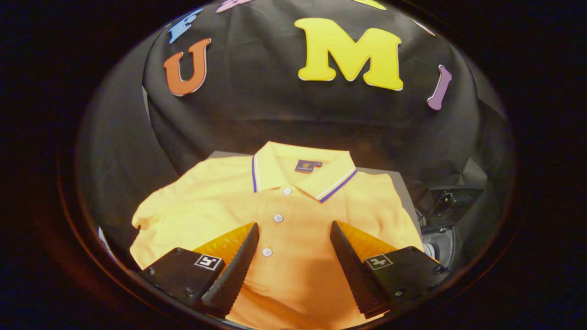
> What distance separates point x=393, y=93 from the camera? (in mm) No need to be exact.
345
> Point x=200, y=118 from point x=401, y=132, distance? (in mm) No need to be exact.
811
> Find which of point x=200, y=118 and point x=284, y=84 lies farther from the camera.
point x=200, y=118
